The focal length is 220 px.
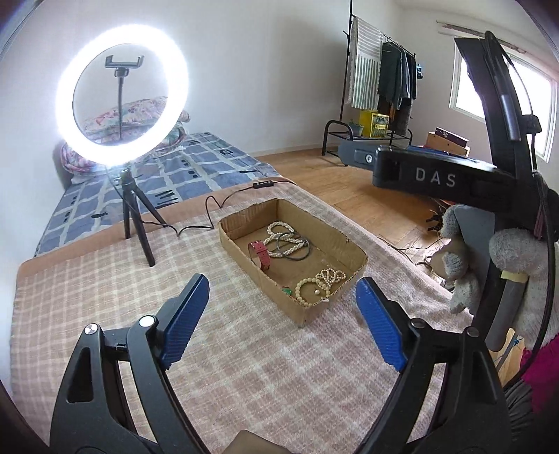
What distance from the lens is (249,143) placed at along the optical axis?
183.0cm

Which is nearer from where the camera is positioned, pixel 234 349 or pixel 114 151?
pixel 234 349

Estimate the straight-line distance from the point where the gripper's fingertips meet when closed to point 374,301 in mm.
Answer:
60

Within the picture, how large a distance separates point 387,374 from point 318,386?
108 mm

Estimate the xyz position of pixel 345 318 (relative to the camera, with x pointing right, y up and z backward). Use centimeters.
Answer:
(11.0, -16.5, -32.3)

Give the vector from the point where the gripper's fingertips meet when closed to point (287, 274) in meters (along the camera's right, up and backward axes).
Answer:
(0.014, -0.067, -0.264)

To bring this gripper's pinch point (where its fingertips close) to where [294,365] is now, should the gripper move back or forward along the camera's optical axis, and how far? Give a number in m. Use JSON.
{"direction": "forward", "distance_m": 0.125}

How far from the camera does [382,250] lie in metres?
0.451

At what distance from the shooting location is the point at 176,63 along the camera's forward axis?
0.266 meters

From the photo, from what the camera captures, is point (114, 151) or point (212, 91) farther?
point (212, 91)

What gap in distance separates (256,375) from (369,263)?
319 millimetres

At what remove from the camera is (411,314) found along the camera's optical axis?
0.322m

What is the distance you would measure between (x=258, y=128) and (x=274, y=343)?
182.1 cm

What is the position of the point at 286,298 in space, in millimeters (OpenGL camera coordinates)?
(9, -113, -294)

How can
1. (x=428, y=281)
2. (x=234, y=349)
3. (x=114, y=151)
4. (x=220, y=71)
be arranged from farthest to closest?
(x=220, y=71)
(x=428, y=281)
(x=114, y=151)
(x=234, y=349)

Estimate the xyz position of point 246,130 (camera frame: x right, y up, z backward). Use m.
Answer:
(-0.292, 0.772, -1.741)

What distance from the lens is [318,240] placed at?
0.456m

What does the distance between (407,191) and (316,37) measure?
7.554 ft

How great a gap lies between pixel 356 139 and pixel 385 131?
551 millimetres

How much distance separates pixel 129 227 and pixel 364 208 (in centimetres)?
123.9

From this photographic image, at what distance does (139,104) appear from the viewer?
31.68 inches

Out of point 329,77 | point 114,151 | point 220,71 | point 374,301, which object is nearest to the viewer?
point 374,301

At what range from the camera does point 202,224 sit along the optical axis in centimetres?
51.5

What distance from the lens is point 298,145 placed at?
2.140 metres

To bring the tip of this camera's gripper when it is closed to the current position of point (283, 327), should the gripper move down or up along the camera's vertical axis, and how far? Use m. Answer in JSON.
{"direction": "down", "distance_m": 0.134}

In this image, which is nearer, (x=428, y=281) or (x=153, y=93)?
(x=428, y=281)

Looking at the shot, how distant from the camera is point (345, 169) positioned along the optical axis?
1800 mm
